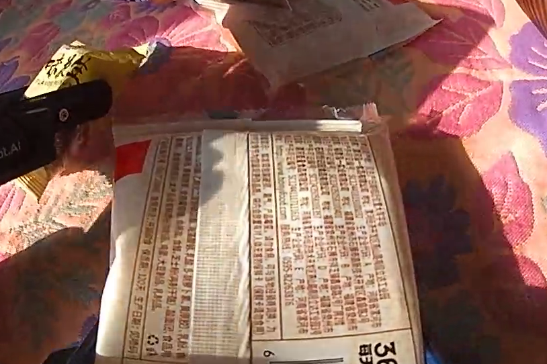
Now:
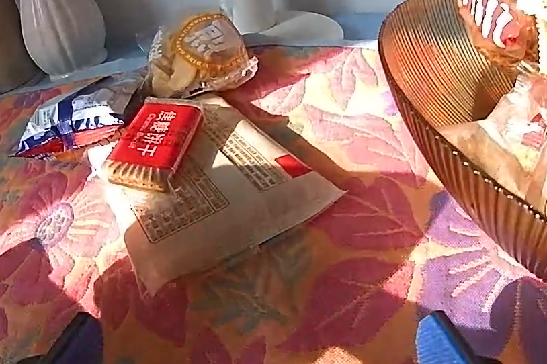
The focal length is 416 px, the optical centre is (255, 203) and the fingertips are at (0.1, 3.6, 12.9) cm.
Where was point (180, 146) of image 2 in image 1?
out of view
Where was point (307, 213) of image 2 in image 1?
[407, 35]
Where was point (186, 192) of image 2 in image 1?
[299, 9]
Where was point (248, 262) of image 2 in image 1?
[358, 70]
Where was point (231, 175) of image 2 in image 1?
out of view
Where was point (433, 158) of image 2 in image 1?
out of view
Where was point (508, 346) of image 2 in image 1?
out of view
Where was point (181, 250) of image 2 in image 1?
[301, 52]
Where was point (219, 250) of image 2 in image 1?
[336, 55]
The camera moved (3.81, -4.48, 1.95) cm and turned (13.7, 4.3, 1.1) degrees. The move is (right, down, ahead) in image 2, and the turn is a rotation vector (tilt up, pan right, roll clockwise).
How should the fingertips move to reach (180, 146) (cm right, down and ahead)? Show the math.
Same point in image 1: out of view, so can't triangulate
Estimated depth ≈ 20.5 cm
Right of the camera = (x − centre x) × depth ÷ focal length = (180 − 255) × 20.5 ÷ 416 = -3.7 cm
Down from the camera = (y − centre y) × depth ÷ focal length = (146 − 203) × 20.5 ÷ 416 = -2.8 cm
From the fingertips = (right, down, depth) − fingertips = (-3.7, -2.8, 20.5) − (0.1, 3.6, 12.9) = (-3.8, -6.4, 7.6) cm
Would closing now pinch that exact spot? no
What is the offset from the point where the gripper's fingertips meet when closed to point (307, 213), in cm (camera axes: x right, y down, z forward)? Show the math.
Same point in image 1: (407, 35)
Lens distortion: too large to triangulate
Estimated depth ≈ 19.2 cm
Right of the camera = (x − centre x) × depth ÷ focal length = (307 − 255) × 19.2 ÷ 416 = 2.4 cm
Down from the camera = (y − centre y) × depth ÷ focal length = (213 − 203) × 19.2 ÷ 416 = 0.5 cm
From the fingertips = (right, down, depth) − fingertips = (2.4, 0.5, 19.2) − (0.1, 3.6, 12.9) = (2.3, -3.1, 6.3) cm
Would closing now pinch that exact spot? no
